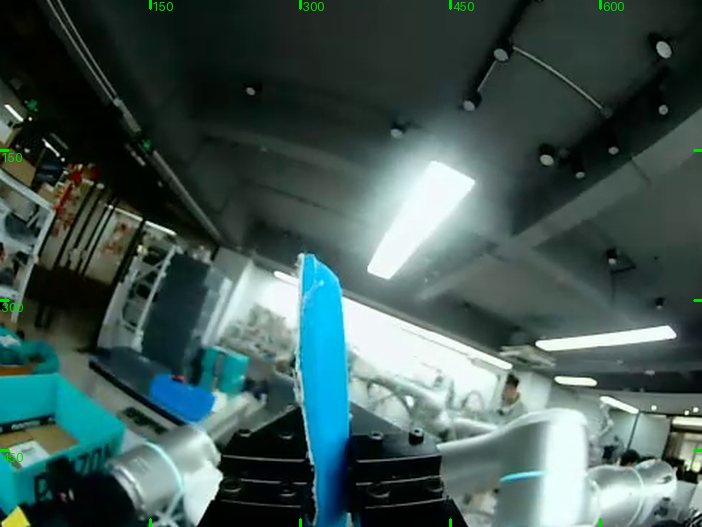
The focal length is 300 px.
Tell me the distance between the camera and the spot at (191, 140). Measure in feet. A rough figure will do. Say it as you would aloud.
nine feet
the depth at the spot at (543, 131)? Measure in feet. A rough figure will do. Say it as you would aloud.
five feet
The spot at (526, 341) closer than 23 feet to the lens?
yes
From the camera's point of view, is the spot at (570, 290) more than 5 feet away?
yes
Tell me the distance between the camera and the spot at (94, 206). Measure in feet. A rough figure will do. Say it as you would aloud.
ten feet
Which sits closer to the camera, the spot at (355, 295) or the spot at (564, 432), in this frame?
the spot at (564, 432)
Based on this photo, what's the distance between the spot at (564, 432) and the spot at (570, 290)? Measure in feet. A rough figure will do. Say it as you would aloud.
eleven feet
